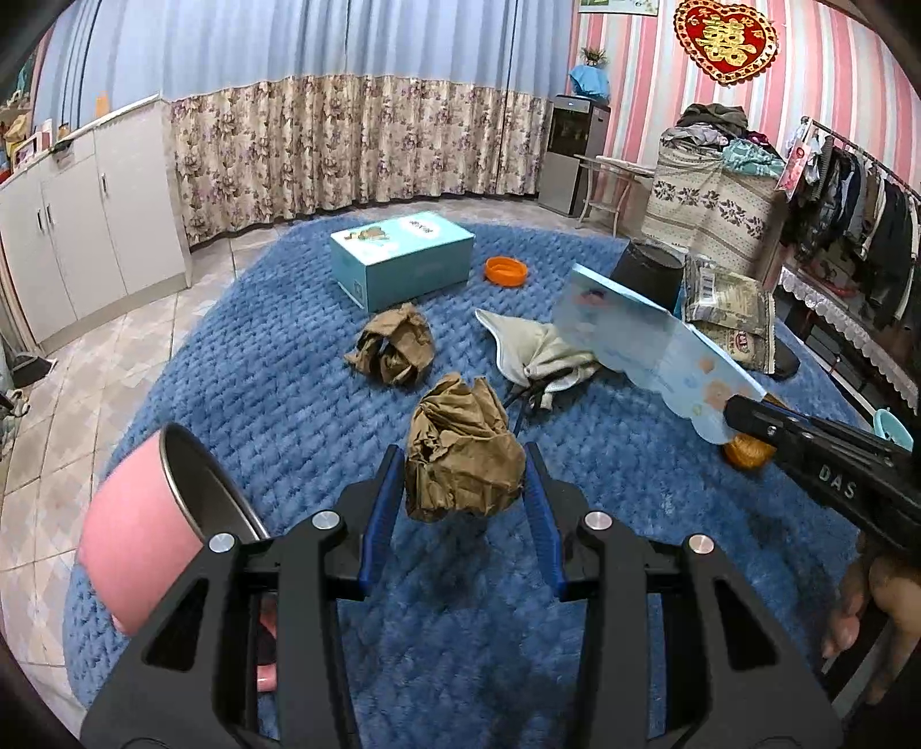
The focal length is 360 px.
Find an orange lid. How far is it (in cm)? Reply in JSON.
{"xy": [505, 271], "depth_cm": 32.9}
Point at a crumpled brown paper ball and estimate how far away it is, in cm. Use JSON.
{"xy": [461, 454], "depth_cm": 10.4}
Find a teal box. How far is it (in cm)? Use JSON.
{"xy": [402, 264], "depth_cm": 26.5}
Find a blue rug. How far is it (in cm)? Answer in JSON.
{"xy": [287, 403], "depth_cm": 19.1}
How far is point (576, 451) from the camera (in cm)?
18.6
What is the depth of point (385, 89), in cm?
173.0
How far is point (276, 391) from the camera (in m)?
0.197
